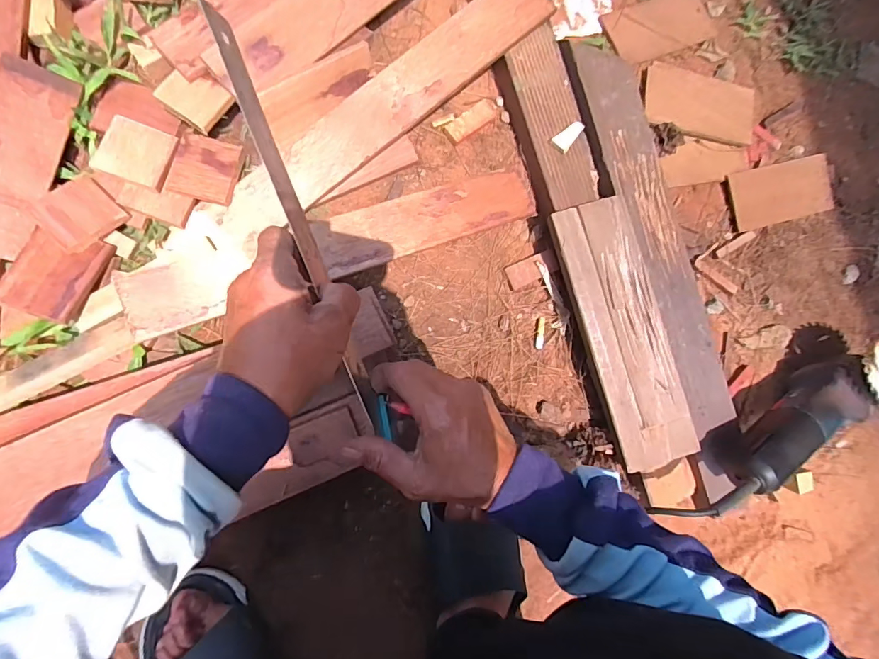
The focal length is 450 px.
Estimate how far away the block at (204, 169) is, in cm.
46.6
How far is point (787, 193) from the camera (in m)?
0.608
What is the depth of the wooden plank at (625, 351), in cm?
50.6
